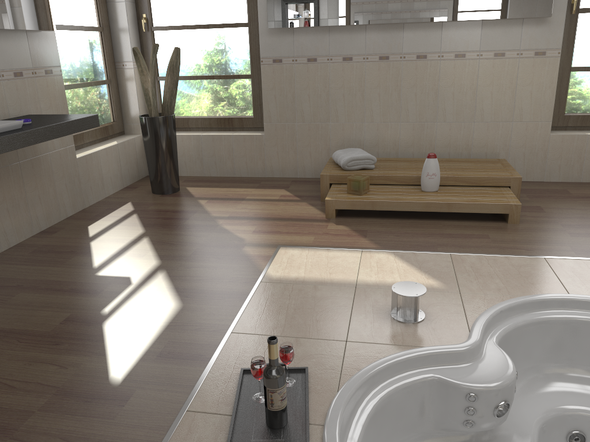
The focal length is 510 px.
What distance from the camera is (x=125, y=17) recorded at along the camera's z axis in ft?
14.9

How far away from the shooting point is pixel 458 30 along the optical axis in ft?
13.4

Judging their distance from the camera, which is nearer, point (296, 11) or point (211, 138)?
point (296, 11)

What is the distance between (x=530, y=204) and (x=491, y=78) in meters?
1.12

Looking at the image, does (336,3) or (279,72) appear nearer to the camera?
(336,3)

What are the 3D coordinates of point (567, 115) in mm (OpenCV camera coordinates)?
(2279, -885, 4277)

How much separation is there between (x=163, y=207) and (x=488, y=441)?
9.21 feet

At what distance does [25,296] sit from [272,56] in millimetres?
2830

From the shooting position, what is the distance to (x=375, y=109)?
14.4 ft

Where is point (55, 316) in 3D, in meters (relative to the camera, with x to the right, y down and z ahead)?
(-1.11, 0.44, 2.36)

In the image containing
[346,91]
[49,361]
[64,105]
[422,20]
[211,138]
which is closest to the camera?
[49,361]

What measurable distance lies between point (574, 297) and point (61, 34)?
3918mm

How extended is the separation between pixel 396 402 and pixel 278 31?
11.1 feet

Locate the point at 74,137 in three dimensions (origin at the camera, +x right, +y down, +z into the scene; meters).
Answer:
(-1.77, -0.67, 4.10)

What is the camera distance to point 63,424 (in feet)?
5.48

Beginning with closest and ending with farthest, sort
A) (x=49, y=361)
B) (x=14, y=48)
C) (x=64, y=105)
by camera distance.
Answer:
(x=49, y=361) → (x=14, y=48) → (x=64, y=105)

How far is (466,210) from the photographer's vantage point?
133 inches

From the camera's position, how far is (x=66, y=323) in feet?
7.55

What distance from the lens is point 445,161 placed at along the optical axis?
4187mm

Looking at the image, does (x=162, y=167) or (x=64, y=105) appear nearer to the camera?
(x=64, y=105)

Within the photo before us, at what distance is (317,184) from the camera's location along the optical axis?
4472 mm

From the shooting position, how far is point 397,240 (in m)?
3.14

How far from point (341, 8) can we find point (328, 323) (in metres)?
2.87
